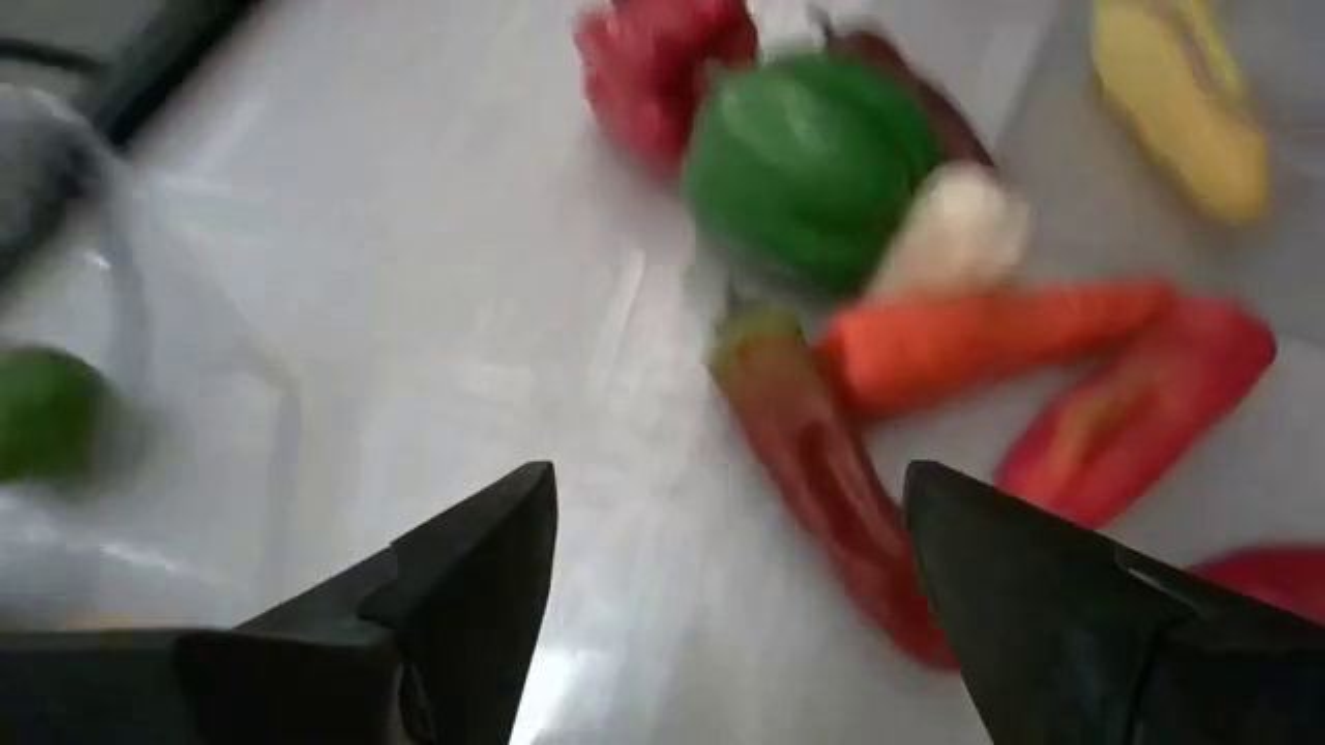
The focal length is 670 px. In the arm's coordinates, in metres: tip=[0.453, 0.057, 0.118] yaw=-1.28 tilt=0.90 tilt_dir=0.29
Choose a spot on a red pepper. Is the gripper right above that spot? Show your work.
Red pepper: pixel (1139, 404)
Where the gripper would land: (702, 636)
Offset right in the picture ≈ 0.137 m
Offset up in the picture ≈ 0.061 m
Picture right, in the arm's axes = (cos(yaw), sin(yaw)) = (cos(-1.28), sin(-1.28)) = (0.287, -0.958)
Picture up, in the arm's axes = (-sin(yaw), cos(yaw)) = (0.958, 0.287)
Move = offset right · picture right + offset up · picture up = 0.137 · (0.287, -0.958) + 0.061 · (0.958, 0.287) = (0.098, -0.114) m
New position = tip + move = (0.453, 0.057) + (0.098, -0.114) = (0.551, -0.057) m
Distance to move = √(0.098² + (-0.114)²) = 0.150 m
Lined up (within 0.02 m)? 0.150 ≥ 0.02, so no
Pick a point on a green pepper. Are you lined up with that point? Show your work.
Green pepper: pixel (806, 168)
Where the gripper would land: (702, 636)
Offset right in the picture ≈ 0.034 m
Offset up in the picture ≈ 0.131 m
Picture right, in the arm's axes = (cos(yaw), sin(yaw)) = (cos(-1.28), sin(-1.28)) = (0.287, -0.958)
Picture up, in the arm's axes = (-sin(yaw), cos(yaw)) = (0.958, 0.287)
Move = offset right · picture right + offset up · picture up = 0.034 · (0.287, -0.958) + 0.131 · (0.958, 0.287) = (0.135, 0.005) m
New position = tip + move = (0.453, 0.057) + (0.135, 0.005) = (0.588, 0.062) m
Distance to move = √(0.135² + 0.005²) = 0.135 m
Lined up (within 0.02 m)? 0.135 ≥ 0.02, so no
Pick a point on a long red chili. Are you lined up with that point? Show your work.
Long red chili: pixel (831, 487)
Where the gripper would land: (702, 636)
Offset right in the picture ≈ 0.038 m
Offset up in the picture ≈ 0.037 m
Picture right, in the arm's axes = (cos(yaw), sin(yaw)) = (cos(-1.28), sin(-1.28)) = (0.287, -0.958)
Picture up, in the arm's axes = (-sin(yaw), cos(yaw)) = (0.958, 0.287)
Move = offset right · picture right + offset up · picture up = 0.038 · (0.287, -0.958) + 0.037 · (0.958, 0.287) = (0.046, -0.026) m
New position = tip + move = (0.453, 0.057) + (0.046, -0.026) = (0.499, 0.031) m
Distance to move = √(0.046² + (-0.026)²) = 0.053 m
Lined up (within 0.02 m)? 0.053 ≥ 0.02, so no
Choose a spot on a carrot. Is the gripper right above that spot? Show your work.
Carrot: pixel (994, 330)
Where the gripper would land: (702, 636)
Offset right in the picture ≈ 0.099 m
Offset up in the picture ≈ 0.090 m
Picture right, in the arm's axes = (cos(yaw), sin(yaw)) = (cos(-1.28), sin(-1.28)) = (0.287, -0.958)
Picture up, in the arm's axes = (-sin(yaw), cos(yaw)) = (0.958, 0.287)
Move = offset right · picture right + offset up · picture up = 0.099 · (0.287, -0.958) + 0.090 · (0.958, 0.287) = (0.115, -0.069) m
New position = tip + move = (0.453, 0.057) + (0.115, -0.069) = (0.568, -0.012) m
Distance to move = √(0.115² + (-0.069)²) = 0.134 m
Lined up (within 0.02 m)? 0.134 ≥ 0.02, so no
